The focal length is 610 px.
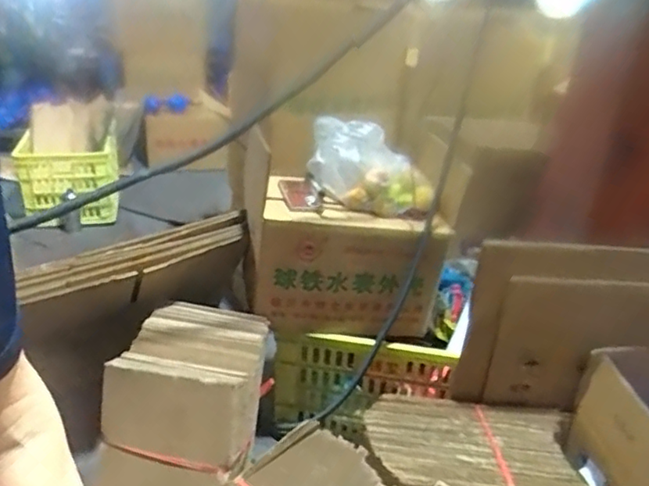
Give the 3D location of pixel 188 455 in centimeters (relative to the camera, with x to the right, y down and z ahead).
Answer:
(-24.3, 37.8, 108.8)

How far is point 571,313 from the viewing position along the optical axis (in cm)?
115.2

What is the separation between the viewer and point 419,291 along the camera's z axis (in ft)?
4.167

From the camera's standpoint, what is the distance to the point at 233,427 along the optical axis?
1.059 metres

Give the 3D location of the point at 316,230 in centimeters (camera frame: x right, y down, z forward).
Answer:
(-1.7, -2.5, 126.5)

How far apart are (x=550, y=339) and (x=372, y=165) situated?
0.514 m

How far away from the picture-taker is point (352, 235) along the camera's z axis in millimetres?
1257

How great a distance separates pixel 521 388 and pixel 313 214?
0.566 m

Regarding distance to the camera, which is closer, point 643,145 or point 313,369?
point 643,145

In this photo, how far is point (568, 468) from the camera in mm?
1094

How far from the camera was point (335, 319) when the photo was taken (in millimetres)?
1321

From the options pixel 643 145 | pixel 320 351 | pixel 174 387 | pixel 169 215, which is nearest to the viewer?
pixel 643 145

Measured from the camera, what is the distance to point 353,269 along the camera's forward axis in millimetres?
1268

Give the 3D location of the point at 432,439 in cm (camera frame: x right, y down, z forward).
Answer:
(20.4, 37.1, 115.2)

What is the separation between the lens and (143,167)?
2.826 metres

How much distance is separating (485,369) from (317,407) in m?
0.395

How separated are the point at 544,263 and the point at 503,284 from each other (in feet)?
0.329

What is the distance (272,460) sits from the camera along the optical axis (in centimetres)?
87.5

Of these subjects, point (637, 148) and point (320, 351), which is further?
point (320, 351)

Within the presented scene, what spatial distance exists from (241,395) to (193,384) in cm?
8.8

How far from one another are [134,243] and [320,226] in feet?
1.288

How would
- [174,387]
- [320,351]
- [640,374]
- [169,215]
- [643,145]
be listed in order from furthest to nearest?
[169,215] > [320,351] > [640,374] > [174,387] > [643,145]
